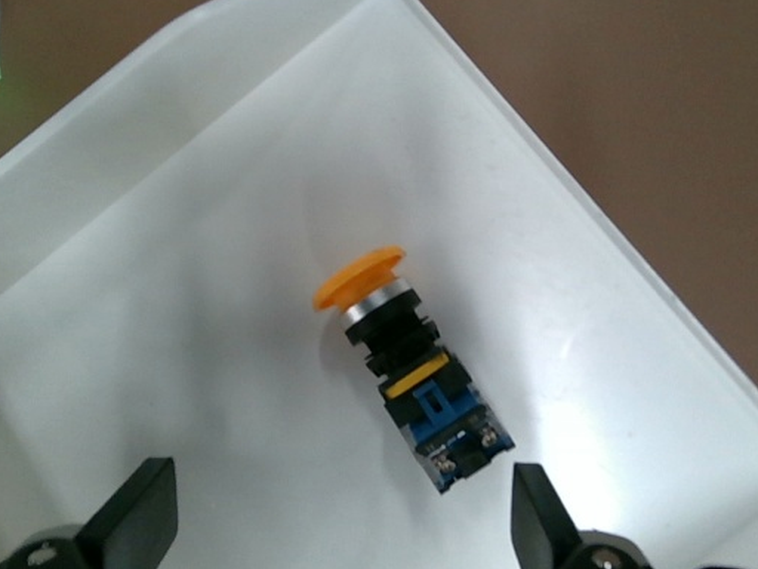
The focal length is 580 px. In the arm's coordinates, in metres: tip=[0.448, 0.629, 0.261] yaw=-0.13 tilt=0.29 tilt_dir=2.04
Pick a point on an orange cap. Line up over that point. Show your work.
Orange cap: pixel (369, 273)
Where the gripper would land: (380, 443)
Error right in the image ≈ 0.003 m
Error up in the image ≈ 0.060 m
Image right, in the arm's axes = (cos(yaw), sin(yaw)) = (cos(-0.13), sin(-0.13)) = (0.992, -0.130)
Image up, in the arm's axes = (-sin(yaw), cos(yaw)) = (0.130, 0.992)
Move = error right * image right + error up * image up = 0.003 * (0.992, -0.130) + 0.060 * (0.130, 0.992) = (0.011, 0.059) m
New position = tip + move = (0.448, 0.629) + (0.011, 0.059) = (0.459, 0.688) m
Length of the move = sqrt(0.011^2 + 0.059^2) = 0.060 m
Lined up before the move (within 0.02 m)? 0.060 >= 0.02, so no
